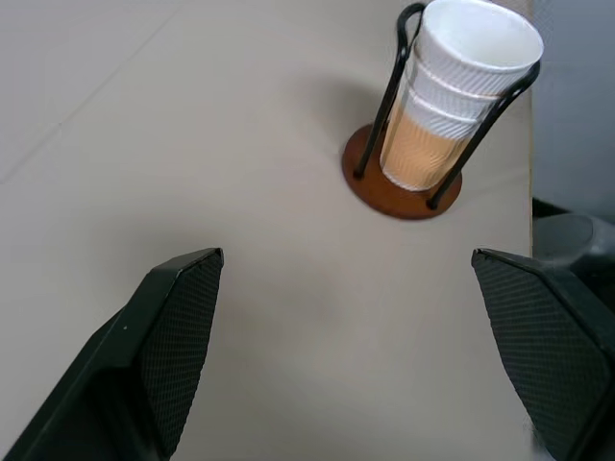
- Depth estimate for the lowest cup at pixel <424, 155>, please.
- 0.269 meters
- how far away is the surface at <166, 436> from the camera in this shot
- 0.067 meters
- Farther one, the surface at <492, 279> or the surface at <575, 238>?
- The surface at <575, 238>
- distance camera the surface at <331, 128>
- 0.346 meters
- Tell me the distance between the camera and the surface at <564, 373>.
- 0.067 meters
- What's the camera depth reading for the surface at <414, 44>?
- 0.232 meters
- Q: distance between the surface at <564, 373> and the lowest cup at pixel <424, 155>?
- 0.221 meters
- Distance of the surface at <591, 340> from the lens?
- 0.061 meters
